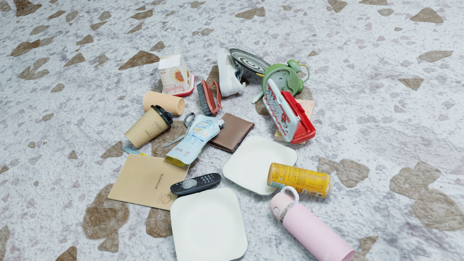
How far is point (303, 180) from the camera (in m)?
0.754
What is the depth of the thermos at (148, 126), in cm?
103.5
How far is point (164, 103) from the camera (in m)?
1.067
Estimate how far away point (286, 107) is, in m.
0.871
